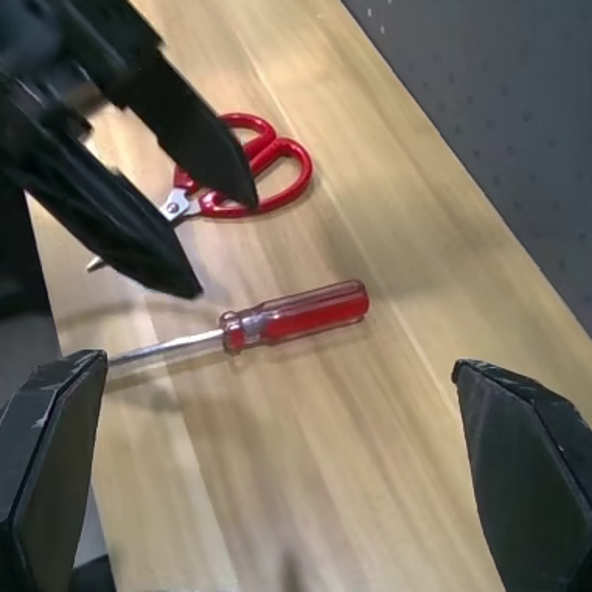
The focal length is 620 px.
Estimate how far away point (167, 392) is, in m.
0.330
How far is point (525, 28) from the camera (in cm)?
33.0
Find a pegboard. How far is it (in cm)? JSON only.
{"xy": [580, 90], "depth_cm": 30.8}
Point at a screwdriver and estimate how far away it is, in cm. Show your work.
Location: (336, 305)
Endpoints: (234, 311), (243, 348)
Apparent size = √((243 - 234)² + (348 - 311)²) = 38 px
Physical size ≈ 2.1 cm
Distance = focal length · physical size / apparent size = 620 · 2.1 / 38 = 34.3 cm
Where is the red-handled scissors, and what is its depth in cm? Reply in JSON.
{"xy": [266, 148], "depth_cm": 41.2}
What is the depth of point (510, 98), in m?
0.357
